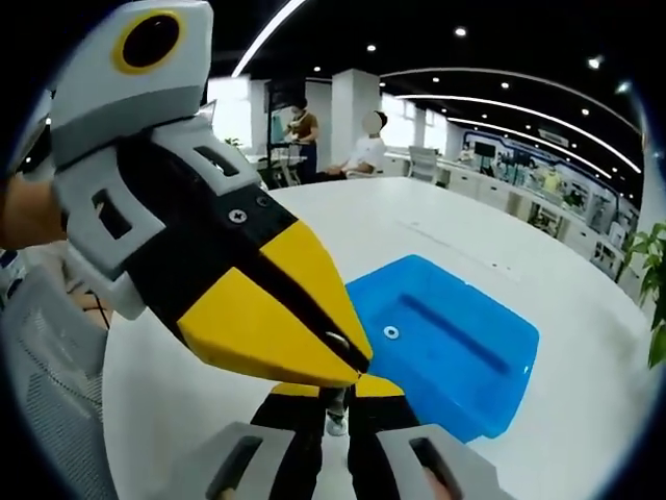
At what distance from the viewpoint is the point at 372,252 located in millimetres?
355

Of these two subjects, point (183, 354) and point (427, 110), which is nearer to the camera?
point (183, 354)

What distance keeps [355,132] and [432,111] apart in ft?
9.857

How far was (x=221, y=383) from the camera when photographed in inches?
6.06

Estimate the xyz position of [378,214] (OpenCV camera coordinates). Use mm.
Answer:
(103, -123, 519)

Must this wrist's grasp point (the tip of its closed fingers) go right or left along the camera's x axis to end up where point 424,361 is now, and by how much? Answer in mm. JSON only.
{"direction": "right", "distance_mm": 79}

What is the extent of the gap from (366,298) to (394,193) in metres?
0.612

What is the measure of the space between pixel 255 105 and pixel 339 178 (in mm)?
3027

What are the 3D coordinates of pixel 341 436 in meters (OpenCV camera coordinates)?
(0.004, 0.126, 0.125)

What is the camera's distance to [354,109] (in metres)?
3.089

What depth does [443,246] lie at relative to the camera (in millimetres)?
388

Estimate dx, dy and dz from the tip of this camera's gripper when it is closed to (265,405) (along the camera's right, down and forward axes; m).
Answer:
(-0.031, -0.008, -0.057)

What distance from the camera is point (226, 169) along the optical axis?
0.240 ft

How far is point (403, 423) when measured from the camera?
5.8 cm

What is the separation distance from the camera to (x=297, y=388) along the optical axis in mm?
84

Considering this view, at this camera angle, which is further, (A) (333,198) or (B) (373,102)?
(B) (373,102)

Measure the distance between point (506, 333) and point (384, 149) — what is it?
2.159 metres

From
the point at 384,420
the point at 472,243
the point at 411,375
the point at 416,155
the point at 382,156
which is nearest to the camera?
the point at 384,420

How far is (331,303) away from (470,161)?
5.109 m

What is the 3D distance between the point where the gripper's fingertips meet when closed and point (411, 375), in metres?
0.053

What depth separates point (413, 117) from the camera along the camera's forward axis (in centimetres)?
441.5

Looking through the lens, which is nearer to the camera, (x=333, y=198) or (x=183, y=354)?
(x=183, y=354)

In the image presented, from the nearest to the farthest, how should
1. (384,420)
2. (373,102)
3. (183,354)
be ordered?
(384,420) → (183,354) → (373,102)

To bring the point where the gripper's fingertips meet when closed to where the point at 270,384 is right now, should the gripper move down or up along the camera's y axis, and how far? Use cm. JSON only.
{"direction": "down", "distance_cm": 4.0}

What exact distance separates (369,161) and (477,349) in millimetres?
2061

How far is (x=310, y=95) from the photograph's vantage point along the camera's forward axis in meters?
3.453

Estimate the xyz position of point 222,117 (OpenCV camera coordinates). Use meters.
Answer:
(-2.135, -2.768, 3.035)
